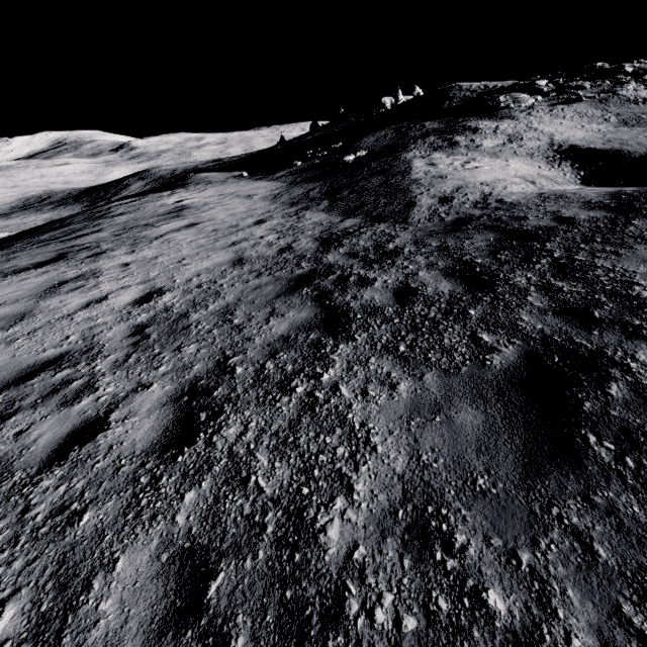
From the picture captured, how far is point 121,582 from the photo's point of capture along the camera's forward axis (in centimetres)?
190

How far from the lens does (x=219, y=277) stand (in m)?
6.81

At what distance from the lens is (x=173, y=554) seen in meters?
2.00

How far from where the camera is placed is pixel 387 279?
527cm

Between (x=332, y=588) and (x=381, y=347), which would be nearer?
(x=332, y=588)

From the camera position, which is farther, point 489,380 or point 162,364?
point 162,364

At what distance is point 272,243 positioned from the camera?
8656 millimetres

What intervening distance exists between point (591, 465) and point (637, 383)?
100 centimetres

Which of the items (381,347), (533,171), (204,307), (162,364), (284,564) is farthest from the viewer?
(533,171)

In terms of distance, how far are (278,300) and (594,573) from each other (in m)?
4.48

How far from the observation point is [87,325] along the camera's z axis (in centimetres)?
539

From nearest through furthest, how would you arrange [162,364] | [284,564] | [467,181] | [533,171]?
[284,564]
[162,364]
[467,181]
[533,171]

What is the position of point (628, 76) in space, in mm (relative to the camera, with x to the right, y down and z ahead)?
(23952, -19424, 25422)

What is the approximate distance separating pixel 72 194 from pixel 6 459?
9838 centimetres

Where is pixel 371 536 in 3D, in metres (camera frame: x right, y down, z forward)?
(0.28, 1.26, 1.92)

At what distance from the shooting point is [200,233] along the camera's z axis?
10688 millimetres

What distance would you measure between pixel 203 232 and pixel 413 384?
32.3 ft

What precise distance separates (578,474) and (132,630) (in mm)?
2680

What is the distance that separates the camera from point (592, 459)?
2072mm

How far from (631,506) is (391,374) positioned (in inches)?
70.9

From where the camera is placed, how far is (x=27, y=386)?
3.95m

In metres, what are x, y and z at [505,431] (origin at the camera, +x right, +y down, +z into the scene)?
(1.34, 0.79, 2.38)
